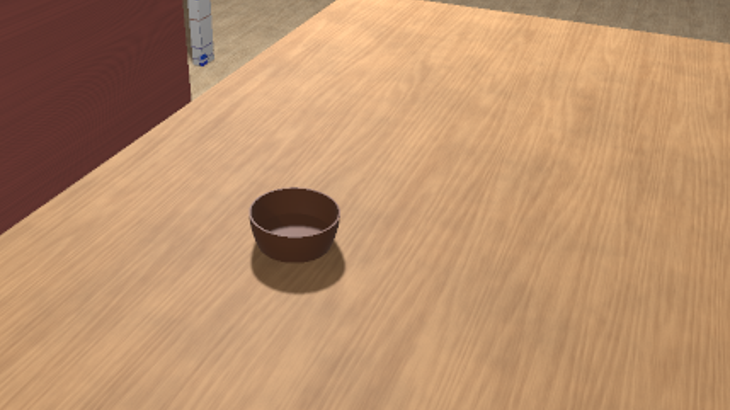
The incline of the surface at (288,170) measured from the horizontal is 0°.
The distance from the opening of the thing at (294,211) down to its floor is 2cm.
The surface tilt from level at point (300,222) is 2°.
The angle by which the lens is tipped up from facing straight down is 58°.
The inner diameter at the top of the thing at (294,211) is 6cm.
